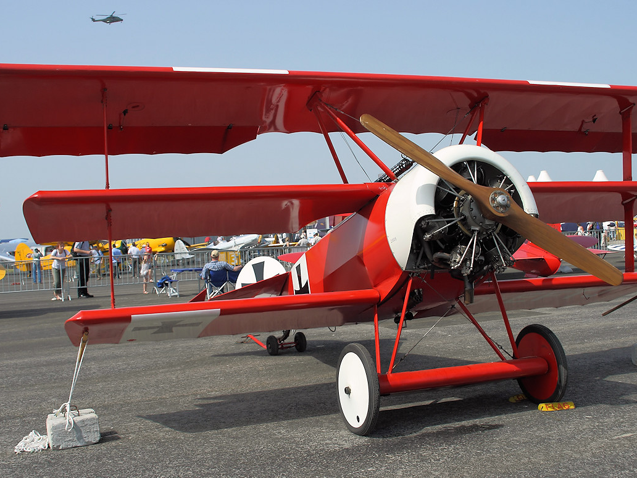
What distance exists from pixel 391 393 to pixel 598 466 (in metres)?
1.35

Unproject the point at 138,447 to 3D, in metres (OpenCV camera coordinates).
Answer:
(-1.29, 1.50, 4.11)

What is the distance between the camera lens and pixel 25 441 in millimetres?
4208

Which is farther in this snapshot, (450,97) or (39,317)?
(39,317)

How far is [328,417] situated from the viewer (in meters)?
4.67

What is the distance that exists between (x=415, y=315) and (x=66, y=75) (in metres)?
3.60

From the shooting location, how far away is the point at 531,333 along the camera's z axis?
485cm

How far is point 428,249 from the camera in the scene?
422cm

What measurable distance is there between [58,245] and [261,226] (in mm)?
15645

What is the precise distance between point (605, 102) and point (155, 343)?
7473mm

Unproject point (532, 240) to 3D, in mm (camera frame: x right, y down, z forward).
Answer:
(1555, 11, 4112)

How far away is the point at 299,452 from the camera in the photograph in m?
3.84

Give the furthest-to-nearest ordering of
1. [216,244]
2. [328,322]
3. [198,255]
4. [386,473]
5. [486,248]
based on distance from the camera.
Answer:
[216,244], [198,255], [328,322], [486,248], [386,473]

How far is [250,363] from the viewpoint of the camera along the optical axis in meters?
7.29

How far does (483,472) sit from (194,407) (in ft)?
9.32

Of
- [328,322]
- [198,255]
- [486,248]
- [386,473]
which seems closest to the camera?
[386,473]

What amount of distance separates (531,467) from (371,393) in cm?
112

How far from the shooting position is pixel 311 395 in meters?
5.46

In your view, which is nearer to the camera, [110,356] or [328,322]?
[328,322]

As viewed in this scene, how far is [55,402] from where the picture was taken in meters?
5.61

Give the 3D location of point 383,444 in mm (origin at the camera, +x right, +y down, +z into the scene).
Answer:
(447, 1408, 3901)

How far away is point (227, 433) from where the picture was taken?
435 cm
